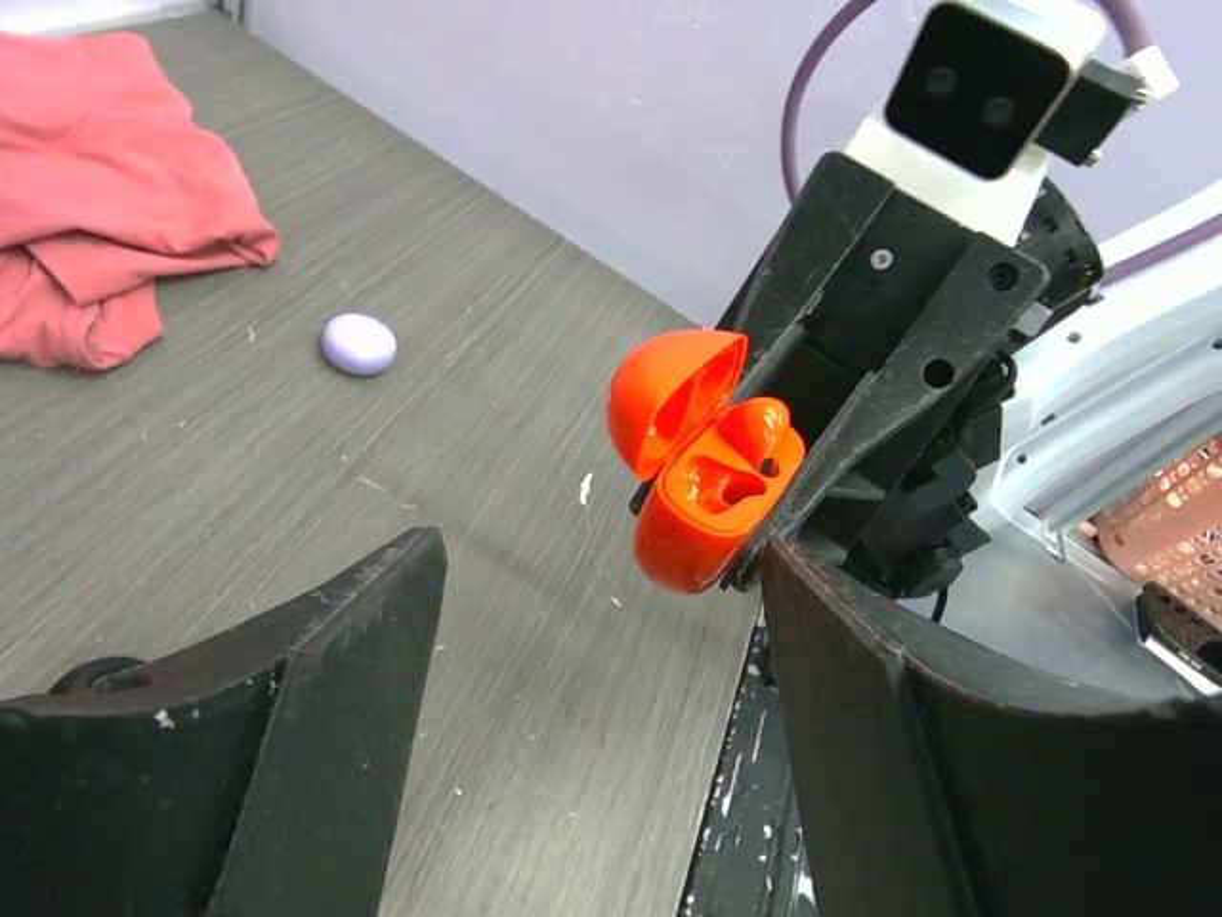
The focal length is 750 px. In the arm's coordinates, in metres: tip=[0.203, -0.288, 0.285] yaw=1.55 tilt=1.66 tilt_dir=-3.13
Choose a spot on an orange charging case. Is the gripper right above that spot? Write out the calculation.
Orange charging case: pixel (722, 459)
Going straight down, the gripper lands at: (600, 546)
Error right in the picture ≈ 0.017 m
Error up in the picture ≈ 0.011 m
Picture right, in the arm's axes = (cos(yaw), sin(yaw)) = (cos(1.55), sin(1.55)) = (0.021, 1.000)
Picture up, in the arm's axes = (-sin(yaw), cos(yaw)) = (-1.000, 0.021)
Move = error right × picture right + error up × picture up = 0.017 × (0.021, 1.000) + 0.011 × (-1.000, 0.021) = (-0.011, 0.017) m
New position = tip + move = (0.203, -0.288) + (-0.011, 0.017) = (0.192, -0.271) m
Distance to move = √((-0.011)² + 0.017²) = 0.02025 m
Lined up (within 0.02 m)? 0.02025 ≥ 0.02, so no
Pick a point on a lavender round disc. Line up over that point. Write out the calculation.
Lavender round disc: pixel (358, 344)
Going straight down, the gripper lands at: (600, 546)
Error right in the picture ≈ -0.082 m
Error up in the picture ≈ 0.316 m
Picture right, in the arm's axes = (cos(yaw), sin(yaw)) = (cos(1.55), sin(1.55)) = (0.021, 1.000)
Picture up, in the arm's axes = (-sin(yaw), cos(yaw)) = (-1.000, 0.021)
Move = error right × picture right + error up × picture up = -0.082 × (0.021, 1.000) + 0.316 × (-1.000, 0.021) = (-0.318, -0.075) m
New position = tip + move = (0.203, -0.288) + (-0.318, -0.075) = (-0.115, -0.363) m
Distance to move = √((-0.318)² + (-0.075)²) = 0.327 m
Lined up before moving (within 0.02 m)? 0.327 ≥ 0.02, so no
